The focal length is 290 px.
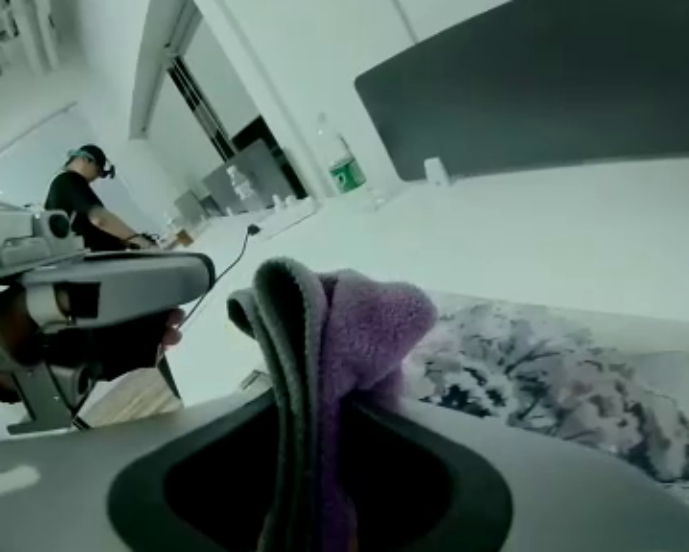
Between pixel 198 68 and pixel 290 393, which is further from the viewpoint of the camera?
pixel 198 68

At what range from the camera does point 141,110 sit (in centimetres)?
169.8

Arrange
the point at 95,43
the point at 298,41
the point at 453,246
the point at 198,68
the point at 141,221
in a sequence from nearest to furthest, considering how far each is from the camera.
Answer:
the point at 453,246 → the point at 298,41 → the point at 198,68 → the point at 95,43 → the point at 141,221

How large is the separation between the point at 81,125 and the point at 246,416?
3.299m

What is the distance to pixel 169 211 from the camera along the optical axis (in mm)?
2484

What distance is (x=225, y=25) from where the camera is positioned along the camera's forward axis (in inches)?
25.13

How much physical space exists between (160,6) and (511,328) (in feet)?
5.218

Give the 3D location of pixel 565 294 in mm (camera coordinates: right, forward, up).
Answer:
(208, 243, -21)

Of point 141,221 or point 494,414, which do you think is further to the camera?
point 141,221

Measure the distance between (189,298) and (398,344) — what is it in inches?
4.40

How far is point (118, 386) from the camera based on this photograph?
2.246m

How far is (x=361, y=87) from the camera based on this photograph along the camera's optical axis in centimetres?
48.3

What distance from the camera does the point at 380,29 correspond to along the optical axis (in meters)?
0.479

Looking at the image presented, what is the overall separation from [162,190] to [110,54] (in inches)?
53.30

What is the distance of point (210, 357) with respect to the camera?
44.7cm

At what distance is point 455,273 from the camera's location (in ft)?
1.126

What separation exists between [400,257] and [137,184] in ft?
9.429

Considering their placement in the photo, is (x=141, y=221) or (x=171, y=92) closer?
(x=171, y=92)

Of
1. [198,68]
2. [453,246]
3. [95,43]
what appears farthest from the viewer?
[95,43]

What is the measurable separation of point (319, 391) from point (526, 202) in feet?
1.351

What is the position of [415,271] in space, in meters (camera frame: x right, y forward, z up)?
(0.095, 0.384, 0.006)

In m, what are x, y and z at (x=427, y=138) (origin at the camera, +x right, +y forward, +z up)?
(0.155, 0.490, 0.248)

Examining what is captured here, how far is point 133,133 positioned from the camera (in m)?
2.041
